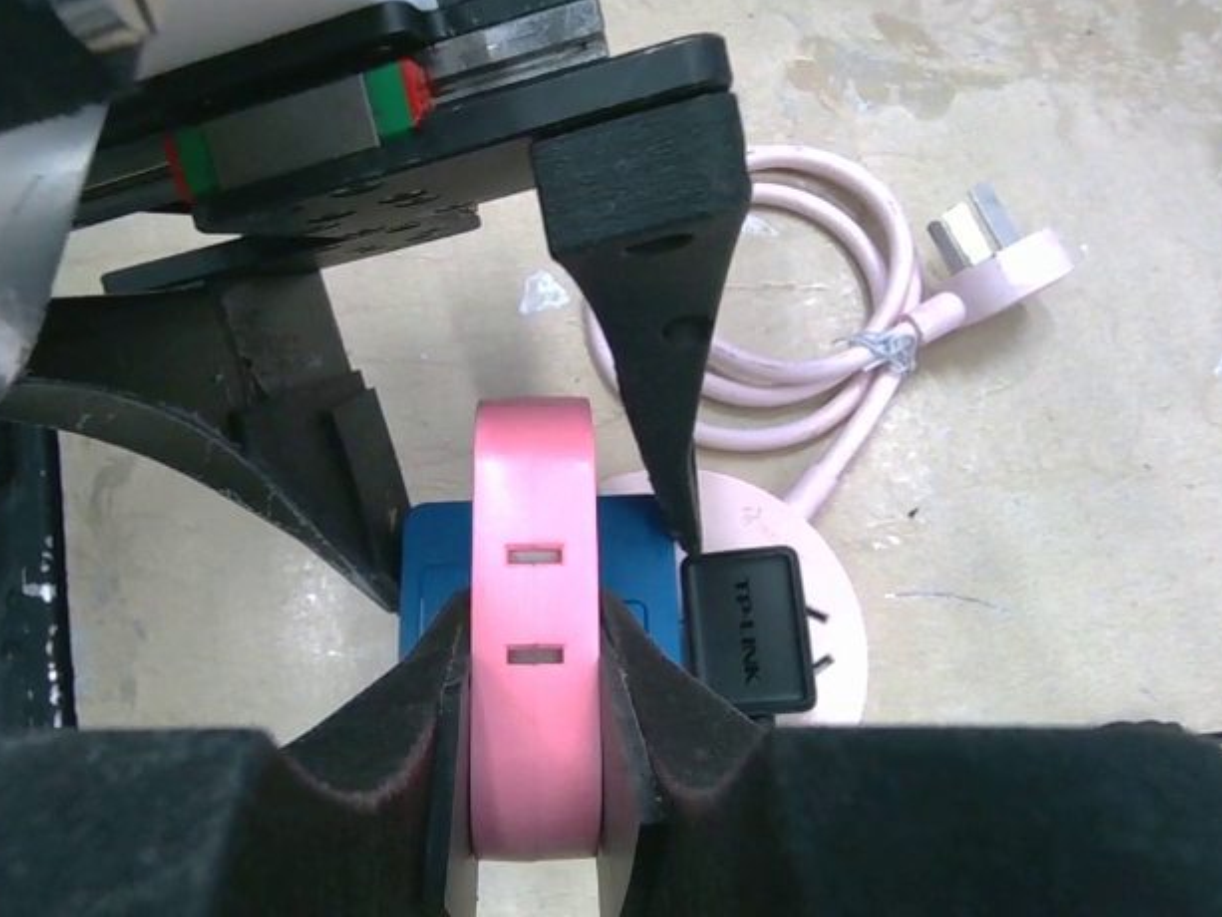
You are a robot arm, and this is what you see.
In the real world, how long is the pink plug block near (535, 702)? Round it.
6 cm
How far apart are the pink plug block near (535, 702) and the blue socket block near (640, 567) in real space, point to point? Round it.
7 cm
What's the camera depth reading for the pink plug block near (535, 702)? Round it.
11 cm
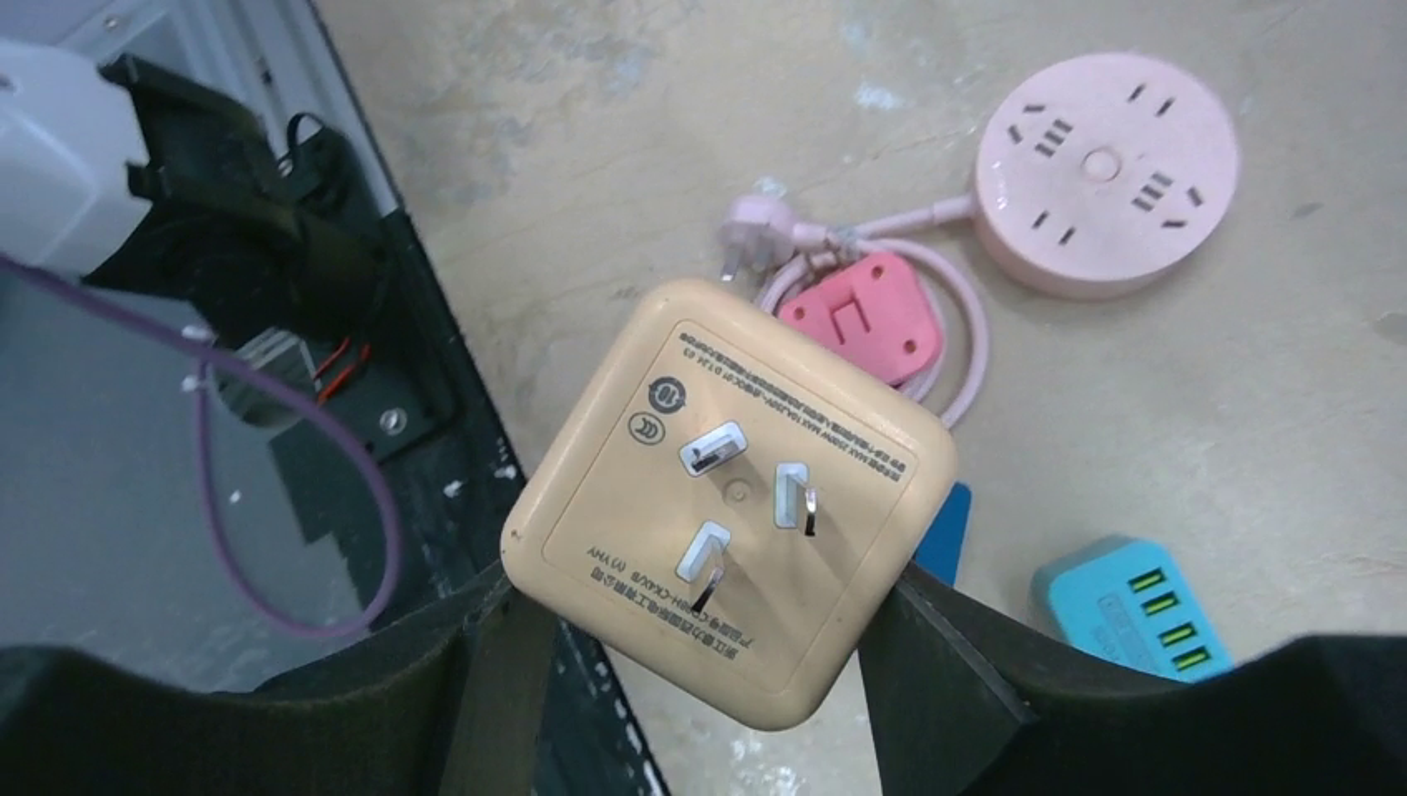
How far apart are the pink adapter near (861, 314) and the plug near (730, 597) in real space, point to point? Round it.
23 cm
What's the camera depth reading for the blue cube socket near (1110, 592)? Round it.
28 cm
